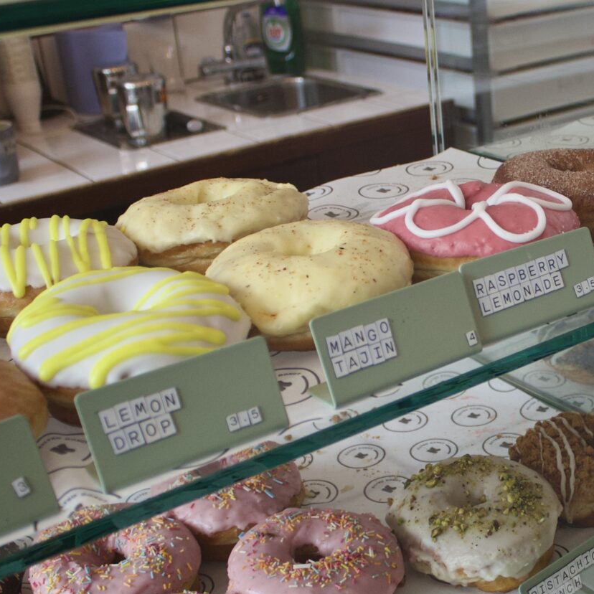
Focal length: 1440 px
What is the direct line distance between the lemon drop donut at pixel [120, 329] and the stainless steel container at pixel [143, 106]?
Around 1080mm, point to point.
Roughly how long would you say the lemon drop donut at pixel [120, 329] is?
100mm, roughly.
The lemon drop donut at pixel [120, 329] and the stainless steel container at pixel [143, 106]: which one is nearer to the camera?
That would be the lemon drop donut.
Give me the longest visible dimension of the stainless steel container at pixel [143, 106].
I'd guess 82mm.
